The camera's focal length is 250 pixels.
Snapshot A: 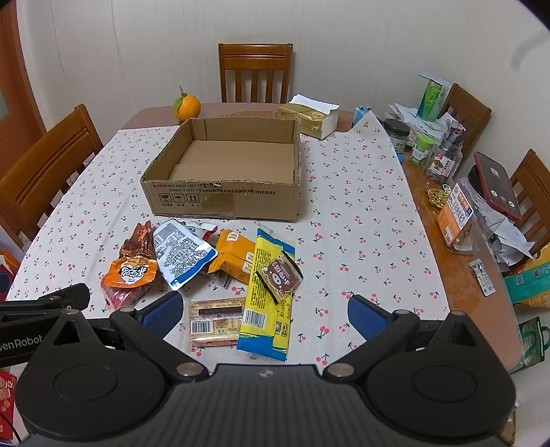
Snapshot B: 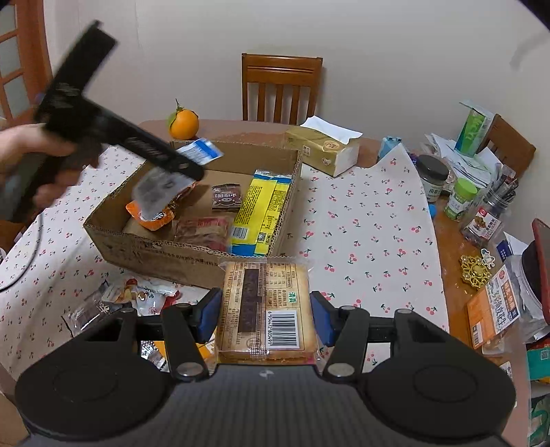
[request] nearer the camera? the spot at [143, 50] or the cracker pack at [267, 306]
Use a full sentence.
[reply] Of the two, the spot at [143, 50] and the cracker pack at [267, 306], the one nearest the camera is the cracker pack at [267, 306].
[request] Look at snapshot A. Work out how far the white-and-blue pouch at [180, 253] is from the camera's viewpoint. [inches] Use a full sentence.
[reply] The distance from the camera to the white-and-blue pouch at [180, 253] is 12.6 inches.
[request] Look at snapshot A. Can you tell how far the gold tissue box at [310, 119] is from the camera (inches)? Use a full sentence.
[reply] The estimated depth of the gold tissue box at [310, 119] from the camera is 22.0 inches.
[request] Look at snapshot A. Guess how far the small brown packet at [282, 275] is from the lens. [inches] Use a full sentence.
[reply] The small brown packet at [282, 275] appears at a camera distance of 12.5 inches.
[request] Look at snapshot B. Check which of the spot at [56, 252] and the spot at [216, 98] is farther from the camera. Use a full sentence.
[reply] Of the spot at [56, 252] and the spot at [216, 98], the one sitting further away is the spot at [216, 98].
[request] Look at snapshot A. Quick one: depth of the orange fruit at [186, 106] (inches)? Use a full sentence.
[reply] From the lens, the orange fruit at [186, 106] is about 24.0 inches away.
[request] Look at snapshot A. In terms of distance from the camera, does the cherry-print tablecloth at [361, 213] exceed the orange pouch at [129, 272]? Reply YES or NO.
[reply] YES.
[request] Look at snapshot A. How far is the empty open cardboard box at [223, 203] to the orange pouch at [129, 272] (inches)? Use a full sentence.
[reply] The distance from the empty open cardboard box at [223, 203] to the orange pouch at [129, 272] is 6.8 inches.
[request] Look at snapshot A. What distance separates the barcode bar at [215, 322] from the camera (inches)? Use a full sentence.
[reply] From the lens, the barcode bar at [215, 322] is about 11.1 inches away.
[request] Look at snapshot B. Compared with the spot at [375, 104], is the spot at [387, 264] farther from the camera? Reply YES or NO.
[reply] NO.
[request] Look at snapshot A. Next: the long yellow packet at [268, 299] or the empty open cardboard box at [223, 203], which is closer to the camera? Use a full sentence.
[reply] Of the two, the long yellow packet at [268, 299] and the empty open cardboard box at [223, 203], the one nearest the camera is the long yellow packet.
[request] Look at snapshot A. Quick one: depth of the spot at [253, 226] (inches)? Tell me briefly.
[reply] The depth of the spot at [253, 226] is 15.9 inches.
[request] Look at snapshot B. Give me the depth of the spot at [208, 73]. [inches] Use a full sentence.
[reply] The spot at [208, 73] appears at a camera distance of 44.1 inches.
